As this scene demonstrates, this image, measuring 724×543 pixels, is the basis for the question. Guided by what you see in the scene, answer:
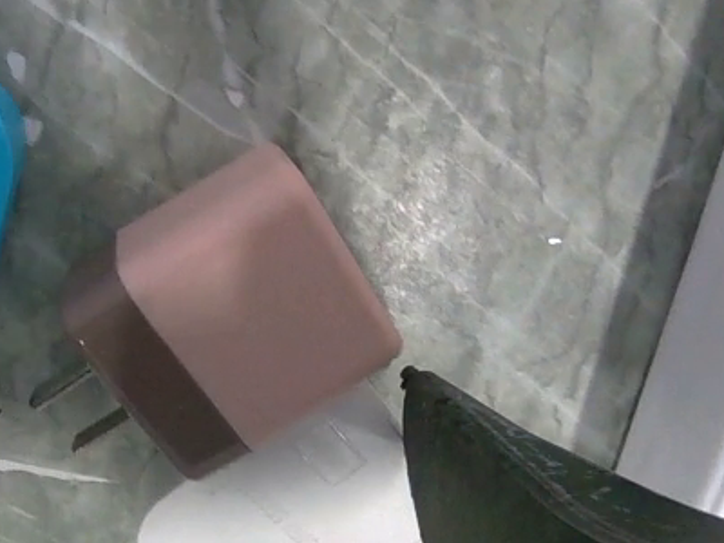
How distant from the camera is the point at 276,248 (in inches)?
4.71

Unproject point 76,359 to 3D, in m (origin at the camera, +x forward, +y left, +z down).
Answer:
(0.145, 0.055, 0.017)

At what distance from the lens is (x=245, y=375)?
125mm

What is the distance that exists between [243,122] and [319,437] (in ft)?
0.192

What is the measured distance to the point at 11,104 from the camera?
12.1 centimetres

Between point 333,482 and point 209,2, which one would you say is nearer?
point 209,2

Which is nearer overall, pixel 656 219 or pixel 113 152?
pixel 113 152

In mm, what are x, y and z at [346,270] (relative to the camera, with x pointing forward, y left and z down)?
(124, 3, 0)

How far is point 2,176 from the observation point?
4.47 inches

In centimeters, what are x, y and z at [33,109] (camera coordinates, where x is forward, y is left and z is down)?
(12.6, 5.6, -2.8)

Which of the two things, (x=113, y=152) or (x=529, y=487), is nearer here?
(x=529, y=487)

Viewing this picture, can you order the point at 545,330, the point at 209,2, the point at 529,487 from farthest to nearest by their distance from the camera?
the point at 545,330, the point at 209,2, the point at 529,487

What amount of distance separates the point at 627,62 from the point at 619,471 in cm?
8.9

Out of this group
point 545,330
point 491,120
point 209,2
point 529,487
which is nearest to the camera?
point 529,487

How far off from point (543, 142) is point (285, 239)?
5.9 cm

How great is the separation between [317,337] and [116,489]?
65 millimetres

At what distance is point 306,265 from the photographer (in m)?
0.122

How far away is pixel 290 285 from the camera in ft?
0.401

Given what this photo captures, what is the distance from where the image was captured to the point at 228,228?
119mm

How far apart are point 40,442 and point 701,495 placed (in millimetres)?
129

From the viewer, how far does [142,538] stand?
0.502ft

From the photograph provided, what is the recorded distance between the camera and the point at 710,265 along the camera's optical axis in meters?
0.161

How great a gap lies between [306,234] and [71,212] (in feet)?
0.150
